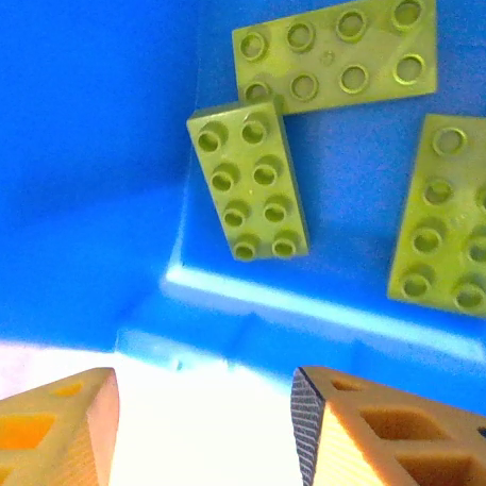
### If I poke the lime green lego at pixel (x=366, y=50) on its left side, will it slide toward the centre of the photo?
no

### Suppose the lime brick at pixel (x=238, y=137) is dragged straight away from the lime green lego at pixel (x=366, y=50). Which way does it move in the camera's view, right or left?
left

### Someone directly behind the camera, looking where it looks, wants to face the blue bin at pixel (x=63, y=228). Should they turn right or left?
left

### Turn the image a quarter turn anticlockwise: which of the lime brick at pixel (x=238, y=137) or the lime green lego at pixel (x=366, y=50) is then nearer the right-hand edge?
the lime brick

